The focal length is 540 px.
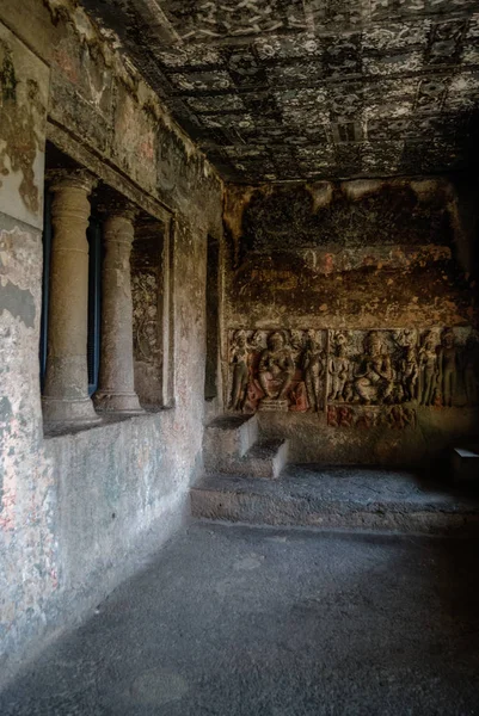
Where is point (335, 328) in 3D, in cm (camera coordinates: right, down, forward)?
(112, -34, 637)

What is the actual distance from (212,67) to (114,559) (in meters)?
3.45

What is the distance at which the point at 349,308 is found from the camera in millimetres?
6336

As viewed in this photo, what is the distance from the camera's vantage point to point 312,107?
14.6 feet

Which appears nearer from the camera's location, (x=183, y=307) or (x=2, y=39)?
(x=2, y=39)

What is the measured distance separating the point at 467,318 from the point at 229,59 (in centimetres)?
384

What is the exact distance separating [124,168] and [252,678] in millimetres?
3230

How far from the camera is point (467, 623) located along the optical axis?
10.1 feet

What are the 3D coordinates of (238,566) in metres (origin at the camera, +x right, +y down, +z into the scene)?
(-0.01, 1.51, 3.94)

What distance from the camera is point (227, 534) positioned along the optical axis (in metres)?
4.61

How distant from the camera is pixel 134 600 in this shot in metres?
3.37

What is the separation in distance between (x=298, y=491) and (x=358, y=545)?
81 centimetres

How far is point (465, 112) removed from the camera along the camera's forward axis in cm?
452

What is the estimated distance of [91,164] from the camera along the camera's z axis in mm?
3430

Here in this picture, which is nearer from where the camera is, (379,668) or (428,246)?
(379,668)

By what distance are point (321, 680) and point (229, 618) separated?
0.76m

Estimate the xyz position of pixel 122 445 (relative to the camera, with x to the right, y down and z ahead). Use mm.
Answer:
(-811, 608, 3760)

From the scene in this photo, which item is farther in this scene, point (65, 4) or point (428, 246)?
point (428, 246)

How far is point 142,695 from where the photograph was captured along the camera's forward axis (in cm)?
244

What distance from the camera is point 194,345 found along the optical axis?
18.1ft

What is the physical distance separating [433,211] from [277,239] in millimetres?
1781

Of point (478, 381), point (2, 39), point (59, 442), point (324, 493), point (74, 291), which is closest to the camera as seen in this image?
point (2, 39)

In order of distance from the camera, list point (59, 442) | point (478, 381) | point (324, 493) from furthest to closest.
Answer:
point (478, 381), point (324, 493), point (59, 442)
